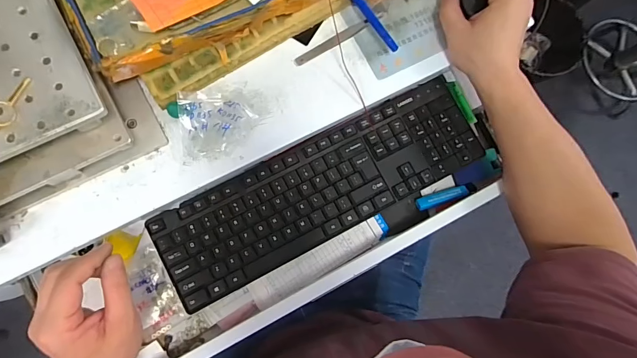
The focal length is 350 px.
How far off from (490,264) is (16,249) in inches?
47.50

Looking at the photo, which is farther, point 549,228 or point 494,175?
point 494,175

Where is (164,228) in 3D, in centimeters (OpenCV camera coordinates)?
(-18.3, 5.9, 40.5)

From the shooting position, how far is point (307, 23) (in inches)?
16.43

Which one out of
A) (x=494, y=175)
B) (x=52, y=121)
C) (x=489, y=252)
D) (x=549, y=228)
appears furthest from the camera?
(x=489, y=252)

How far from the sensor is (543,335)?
0.918ft

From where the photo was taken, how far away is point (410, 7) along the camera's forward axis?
0.455m

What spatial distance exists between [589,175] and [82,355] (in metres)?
0.543

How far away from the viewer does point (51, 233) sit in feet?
1.114

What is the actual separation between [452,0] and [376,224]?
0.280 m

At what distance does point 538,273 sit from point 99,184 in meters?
0.456

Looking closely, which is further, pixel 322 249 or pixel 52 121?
pixel 322 249

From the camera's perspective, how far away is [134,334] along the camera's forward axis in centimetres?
31.1

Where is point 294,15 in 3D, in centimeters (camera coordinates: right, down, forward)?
(-2.8, -18.2, 40.1)

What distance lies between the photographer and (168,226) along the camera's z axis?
1.330 ft

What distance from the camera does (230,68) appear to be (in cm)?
39.4

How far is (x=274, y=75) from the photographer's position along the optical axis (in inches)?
16.09

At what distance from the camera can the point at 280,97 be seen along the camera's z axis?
1.330 feet

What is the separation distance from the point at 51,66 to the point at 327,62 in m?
0.275

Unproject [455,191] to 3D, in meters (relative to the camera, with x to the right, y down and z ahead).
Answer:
(0.181, 0.017, 0.490)

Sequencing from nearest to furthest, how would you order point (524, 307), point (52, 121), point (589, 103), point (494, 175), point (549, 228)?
point (52, 121)
point (524, 307)
point (549, 228)
point (494, 175)
point (589, 103)

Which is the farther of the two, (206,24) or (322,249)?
(322,249)

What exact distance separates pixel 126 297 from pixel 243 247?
0.457ft
